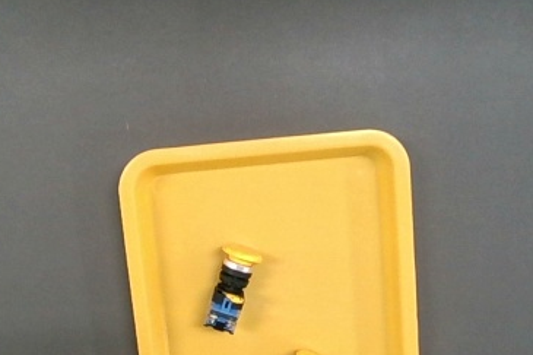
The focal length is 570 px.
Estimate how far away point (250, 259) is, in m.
0.522
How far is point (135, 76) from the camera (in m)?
0.533
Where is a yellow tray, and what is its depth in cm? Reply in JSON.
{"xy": [320, 200], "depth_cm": 54.3}
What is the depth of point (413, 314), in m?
0.540
